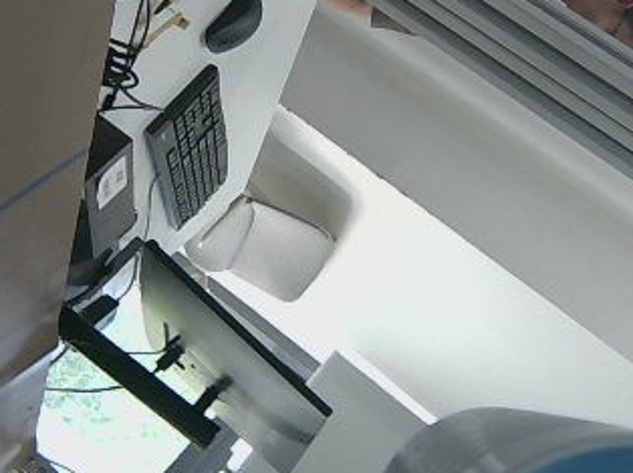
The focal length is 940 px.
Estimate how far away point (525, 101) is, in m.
0.577
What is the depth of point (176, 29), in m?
1.188
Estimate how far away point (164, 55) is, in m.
1.209
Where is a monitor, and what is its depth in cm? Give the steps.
Pixel: (259, 395)
Edge pixels: (139, 286), (307, 443)
Apparent span = √((307 - 139)² + (443 - 286)²) = 230 px
Real span ≈ 30.9 cm
Depth = focal length × real span / apparent span = 940 × 30.9 / 230 = 126.3 cm
